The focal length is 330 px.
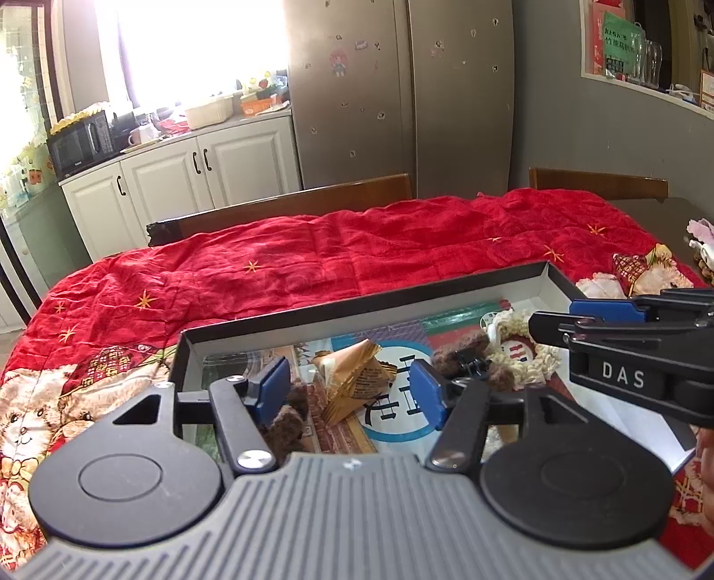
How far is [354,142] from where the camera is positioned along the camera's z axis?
3.791ft

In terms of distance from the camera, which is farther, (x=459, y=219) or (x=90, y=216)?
(x=90, y=216)

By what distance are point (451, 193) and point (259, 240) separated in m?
1.119

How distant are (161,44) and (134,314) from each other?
1.981 meters

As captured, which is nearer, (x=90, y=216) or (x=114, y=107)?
(x=114, y=107)

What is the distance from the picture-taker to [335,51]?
0.945 metres

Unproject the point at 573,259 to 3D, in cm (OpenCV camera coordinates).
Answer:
(25.3, -2.8, 32.2)

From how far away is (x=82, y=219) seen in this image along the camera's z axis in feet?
4.561

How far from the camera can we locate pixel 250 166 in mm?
1470

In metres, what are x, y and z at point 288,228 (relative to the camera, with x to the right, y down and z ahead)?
(-0.080, -0.069, 0.402)

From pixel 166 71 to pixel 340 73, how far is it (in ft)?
4.133

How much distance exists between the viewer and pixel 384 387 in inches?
8.13

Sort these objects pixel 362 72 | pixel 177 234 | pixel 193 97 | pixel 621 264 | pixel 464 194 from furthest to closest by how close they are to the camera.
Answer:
1. pixel 193 97
2. pixel 464 194
3. pixel 362 72
4. pixel 177 234
5. pixel 621 264

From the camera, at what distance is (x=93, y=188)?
130.9cm

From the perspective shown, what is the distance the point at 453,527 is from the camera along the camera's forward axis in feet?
0.135

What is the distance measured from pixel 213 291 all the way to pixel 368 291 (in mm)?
164

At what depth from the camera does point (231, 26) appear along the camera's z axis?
1.365 m

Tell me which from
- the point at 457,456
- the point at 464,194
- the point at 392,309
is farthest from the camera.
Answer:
the point at 464,194

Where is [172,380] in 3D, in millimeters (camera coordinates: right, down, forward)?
(-124, 66, 196)

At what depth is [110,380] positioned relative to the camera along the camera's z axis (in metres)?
0.236

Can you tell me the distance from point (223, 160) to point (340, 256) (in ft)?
4.417

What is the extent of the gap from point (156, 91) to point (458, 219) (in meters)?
2.009

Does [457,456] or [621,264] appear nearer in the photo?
[457,456]
